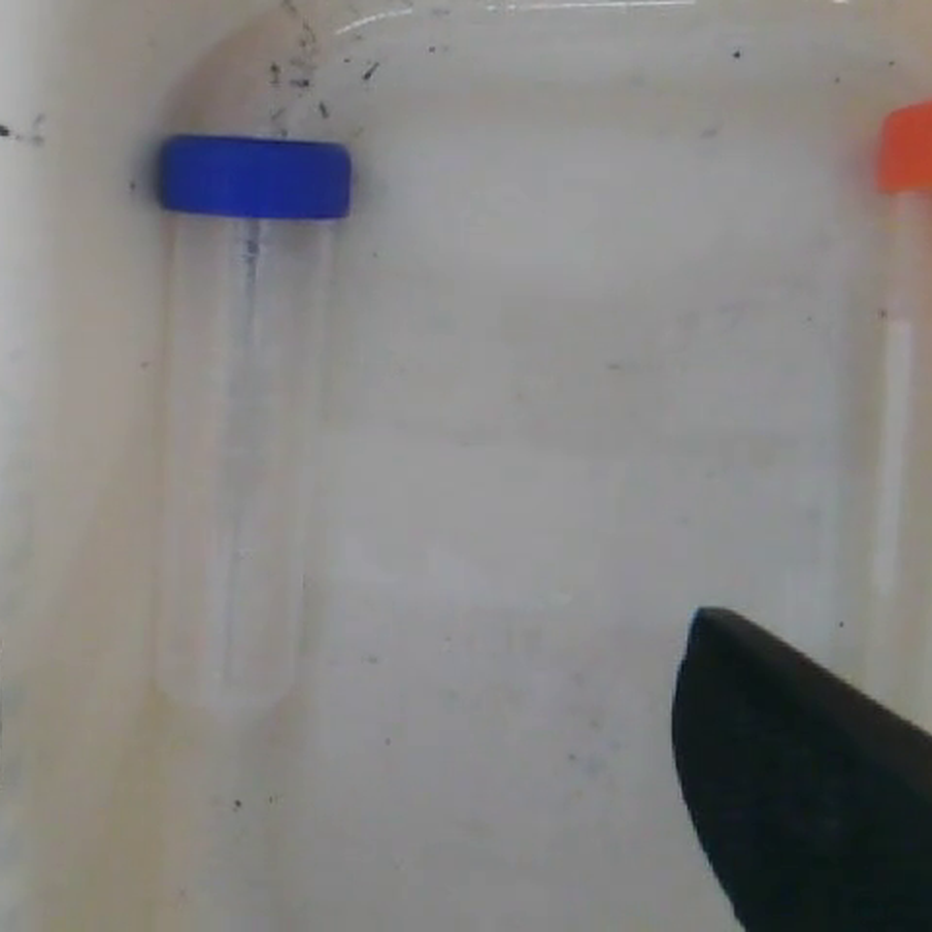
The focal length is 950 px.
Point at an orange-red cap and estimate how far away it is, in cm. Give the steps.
Pixel: (925, 134)
Endpoints: (922, 103), (922, 189)
Size in pixels = 189 - 103 = 86 px
Real size ≈ 1.3 cm
Depth = focal length * real size / size in pixels = 950 * 1.3 / 86 = 14.4 cm
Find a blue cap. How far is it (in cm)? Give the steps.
Pixel: (218, 175)
Endpoints: (159, 174), (349, 181)
Size in pixels = sqrt((349 - 159)^2 + (181 - 174)^2) = 190 px
Real size ≈ 3.5 cm
Depth = focal length * real size / size in pixels = 950 * 3.5 / 190 = 17.5 cm
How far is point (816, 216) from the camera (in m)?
0.172
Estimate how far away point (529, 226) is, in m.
0.185
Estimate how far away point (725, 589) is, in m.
0.183
